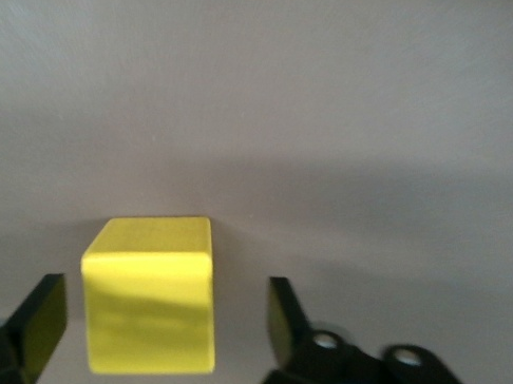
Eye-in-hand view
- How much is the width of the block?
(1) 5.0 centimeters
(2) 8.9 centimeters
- (1) 5.0 centimeters
